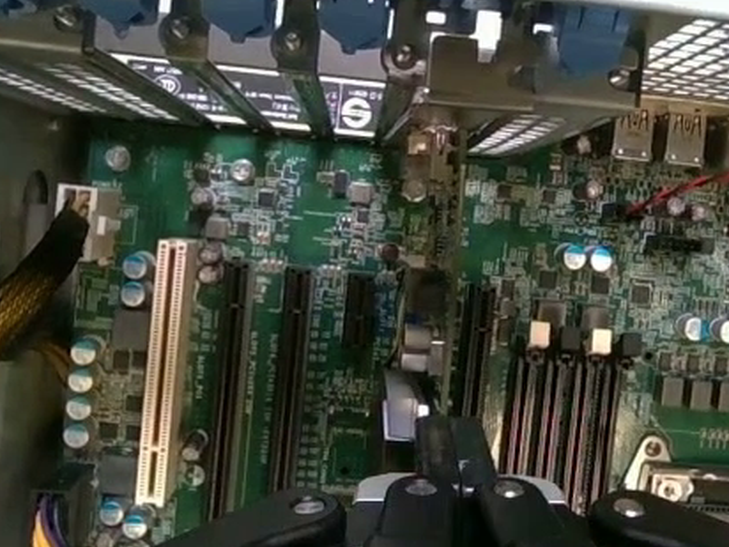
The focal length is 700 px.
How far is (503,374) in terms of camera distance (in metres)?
0.244

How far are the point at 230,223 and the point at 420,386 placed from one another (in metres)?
0.094

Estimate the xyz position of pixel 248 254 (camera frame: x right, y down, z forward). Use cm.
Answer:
(-3.9, -0.7, 23.9)

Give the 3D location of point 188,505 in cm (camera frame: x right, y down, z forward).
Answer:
(-6.0, 7.9, 24.4)

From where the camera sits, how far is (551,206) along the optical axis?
0.239 metres

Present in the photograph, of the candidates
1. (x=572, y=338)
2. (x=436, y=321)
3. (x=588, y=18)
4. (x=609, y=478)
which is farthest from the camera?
(x=609, y=478)

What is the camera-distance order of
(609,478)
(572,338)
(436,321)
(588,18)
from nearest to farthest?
1. (588,18)
2. (436,321)
3. (572,338)
4. (609,478)

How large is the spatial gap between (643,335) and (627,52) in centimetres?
14.2

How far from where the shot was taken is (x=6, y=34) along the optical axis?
126mm

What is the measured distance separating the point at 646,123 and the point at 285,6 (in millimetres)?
144

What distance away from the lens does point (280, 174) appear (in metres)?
0.238

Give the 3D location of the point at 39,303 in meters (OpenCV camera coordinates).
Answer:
(-0.080, 0.007, 0.174)

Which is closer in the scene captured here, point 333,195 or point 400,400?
point 400,400

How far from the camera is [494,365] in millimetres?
243

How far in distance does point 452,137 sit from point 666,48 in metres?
0.053

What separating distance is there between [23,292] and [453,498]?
0.392 ft

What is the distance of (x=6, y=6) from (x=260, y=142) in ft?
0.396

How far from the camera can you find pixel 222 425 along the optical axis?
241mm

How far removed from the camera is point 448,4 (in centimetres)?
12.4

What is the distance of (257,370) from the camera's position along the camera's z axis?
242 millimetres

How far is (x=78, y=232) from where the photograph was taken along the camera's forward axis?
0.623ft

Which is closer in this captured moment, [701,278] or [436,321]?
[436,321]

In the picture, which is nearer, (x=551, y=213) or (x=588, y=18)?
(x=588, y=18)
